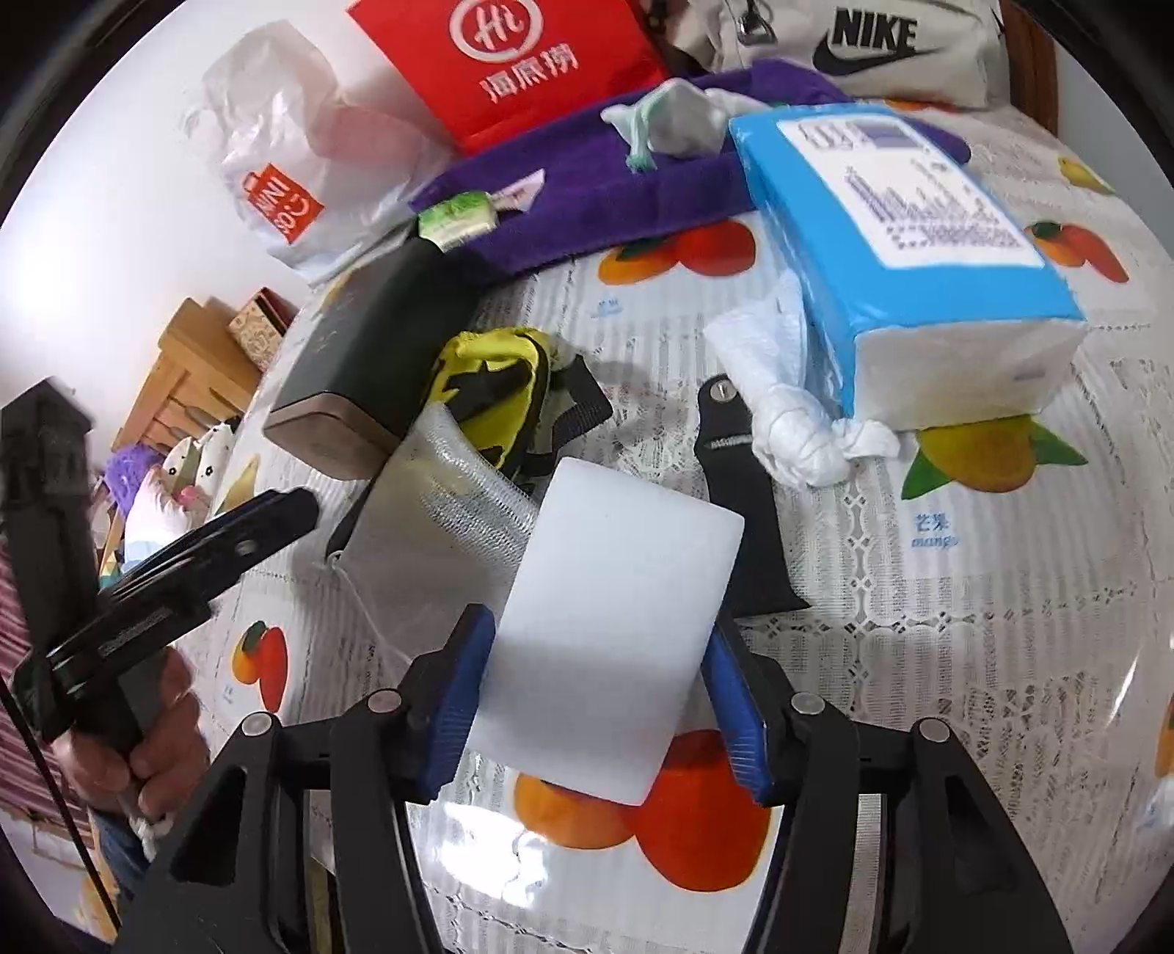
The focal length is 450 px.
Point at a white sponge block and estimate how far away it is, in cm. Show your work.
Location: (608, 646)
Opposite edges: (507, 600), (699, 666)
Size in pixels = sqrt((699 - 507)^2 + (666 - 600)^2) = 203 px
Real size: about 4.9 cm
Depth = focal length * real size / size in pixels = 450 * 4.9 / 203 = 10.9 cm
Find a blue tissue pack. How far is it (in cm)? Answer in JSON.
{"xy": [902, 219], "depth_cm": 9.4}
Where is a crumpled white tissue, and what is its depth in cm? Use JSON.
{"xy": [793, 425], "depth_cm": 12.4}
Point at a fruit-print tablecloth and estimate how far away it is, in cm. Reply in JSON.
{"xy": [954, 587], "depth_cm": 10.2}
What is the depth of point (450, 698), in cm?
8.0
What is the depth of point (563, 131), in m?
0.307
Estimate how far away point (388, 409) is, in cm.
19.1
